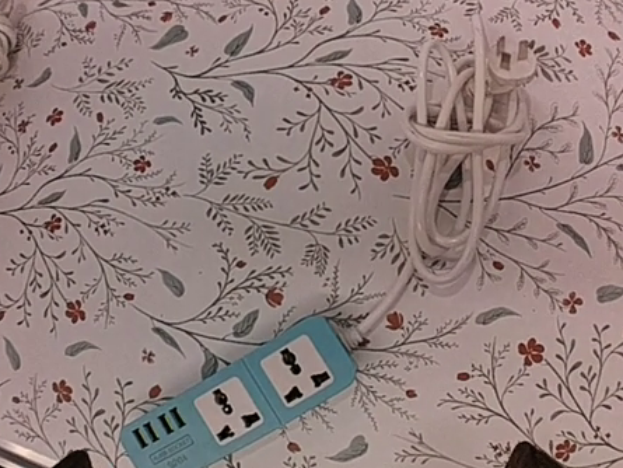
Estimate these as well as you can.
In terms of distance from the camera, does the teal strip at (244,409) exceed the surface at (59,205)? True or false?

false

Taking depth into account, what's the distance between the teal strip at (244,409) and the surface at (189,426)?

Around 37 mm.

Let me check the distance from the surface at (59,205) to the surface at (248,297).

Straight line: 174 mm.

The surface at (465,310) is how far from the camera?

Maybe 304 mm.

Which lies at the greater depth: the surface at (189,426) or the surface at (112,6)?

It would be the surface at (112,6).

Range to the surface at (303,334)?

Approximately 281 mm.

